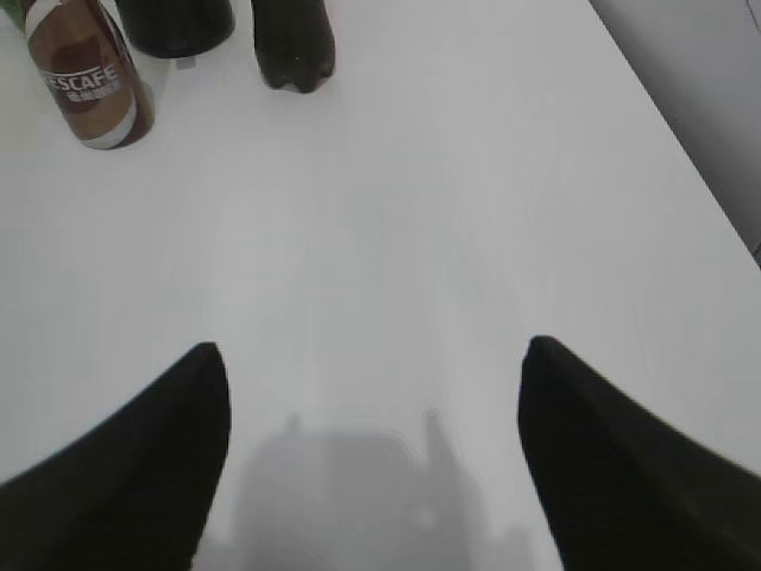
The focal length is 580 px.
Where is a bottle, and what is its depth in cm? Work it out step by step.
Position in the image: (77, 48)
Opposite edges: (48, 86), (125, 47)
Apparent size = sqrt((125 - 48)**2 + (86 - 47)**2) = 86 px
True size ~ 4.9 cm
Depth = focal length * true size / apparent size = 580 * 4.9 / 86 = 33.0 cm
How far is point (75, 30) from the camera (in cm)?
31.4
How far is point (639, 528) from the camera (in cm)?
7.3
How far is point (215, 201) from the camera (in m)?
0.356
